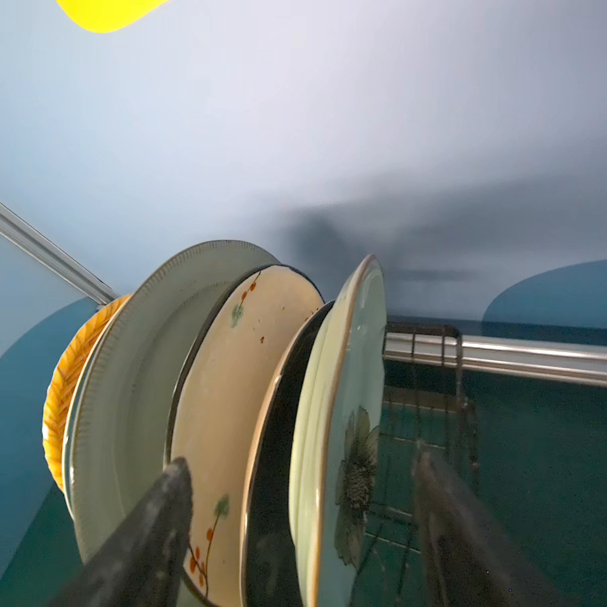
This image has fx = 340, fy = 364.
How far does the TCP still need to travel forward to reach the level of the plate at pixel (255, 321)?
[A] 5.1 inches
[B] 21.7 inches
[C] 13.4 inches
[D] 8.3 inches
A

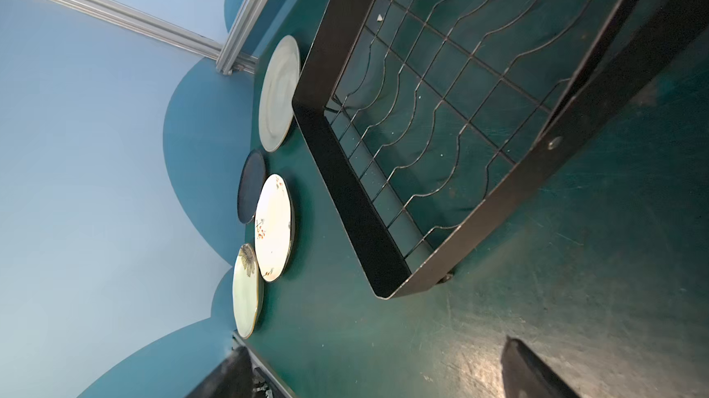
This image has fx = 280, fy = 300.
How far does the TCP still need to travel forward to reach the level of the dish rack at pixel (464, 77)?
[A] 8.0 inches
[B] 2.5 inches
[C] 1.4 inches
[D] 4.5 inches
A

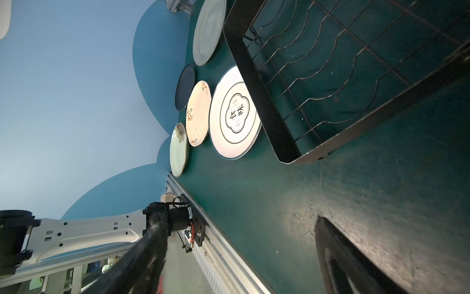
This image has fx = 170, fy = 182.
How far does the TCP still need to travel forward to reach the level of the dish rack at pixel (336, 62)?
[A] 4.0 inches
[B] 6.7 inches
B

